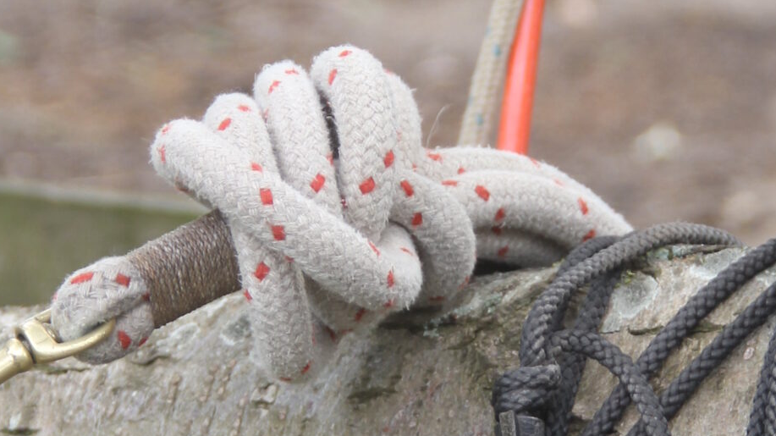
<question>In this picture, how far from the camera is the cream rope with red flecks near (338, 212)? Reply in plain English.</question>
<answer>The cream rope with red flecks near (338, 212) has a depth from the camera of 101.4 centimeters.</answer>
